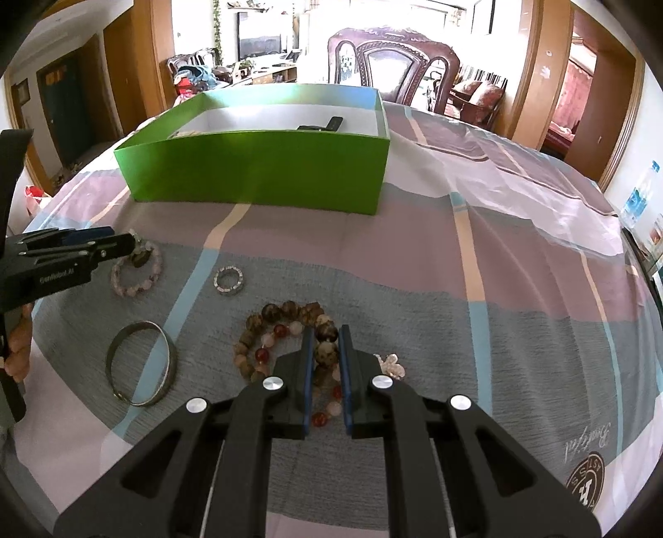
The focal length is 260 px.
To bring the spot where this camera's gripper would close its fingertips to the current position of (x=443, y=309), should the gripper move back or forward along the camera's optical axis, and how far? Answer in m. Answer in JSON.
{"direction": "forward", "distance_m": 0.033}

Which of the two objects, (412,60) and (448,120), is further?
(412,60)

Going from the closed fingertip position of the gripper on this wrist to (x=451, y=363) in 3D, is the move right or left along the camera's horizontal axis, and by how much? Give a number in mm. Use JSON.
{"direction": "right", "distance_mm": 76}

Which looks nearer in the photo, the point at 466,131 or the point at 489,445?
the point at 489,445

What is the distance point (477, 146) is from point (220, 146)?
407mm

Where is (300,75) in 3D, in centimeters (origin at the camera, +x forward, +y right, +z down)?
(377.2, -51.0, -363.7)

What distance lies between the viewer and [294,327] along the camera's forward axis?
0.483 ft

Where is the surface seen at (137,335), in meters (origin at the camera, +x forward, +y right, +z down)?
(0.139, -0.134, 0.047)

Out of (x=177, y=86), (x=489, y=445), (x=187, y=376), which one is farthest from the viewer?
(x=177, y=86)

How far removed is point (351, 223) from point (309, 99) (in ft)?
0.769

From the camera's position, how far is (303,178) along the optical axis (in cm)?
19.7

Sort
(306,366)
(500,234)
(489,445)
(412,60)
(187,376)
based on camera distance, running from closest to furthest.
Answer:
(489,445) < (306,366) < (187,376) < (500,234) < (412,60)

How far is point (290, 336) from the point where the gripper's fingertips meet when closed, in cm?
2.9

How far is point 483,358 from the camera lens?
139 millimetres

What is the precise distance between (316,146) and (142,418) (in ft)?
0.723

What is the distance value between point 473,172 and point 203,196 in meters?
0.338

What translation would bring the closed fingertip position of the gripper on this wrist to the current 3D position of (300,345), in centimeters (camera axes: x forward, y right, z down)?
(1.4, -1.7, 0.8)

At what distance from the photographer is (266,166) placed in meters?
0.190

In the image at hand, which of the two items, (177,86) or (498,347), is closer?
(498,347)

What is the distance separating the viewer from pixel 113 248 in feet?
0.489

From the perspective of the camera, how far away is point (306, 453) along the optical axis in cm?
10.6

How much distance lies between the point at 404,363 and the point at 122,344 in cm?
19.3

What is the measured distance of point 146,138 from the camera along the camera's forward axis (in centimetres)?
22.2

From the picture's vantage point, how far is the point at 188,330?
14.6cm

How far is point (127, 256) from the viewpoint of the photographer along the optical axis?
18.2 centimetres

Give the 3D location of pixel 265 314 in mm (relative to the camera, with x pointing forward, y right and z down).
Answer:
(146, -37, 27)

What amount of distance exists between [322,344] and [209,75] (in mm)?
3339
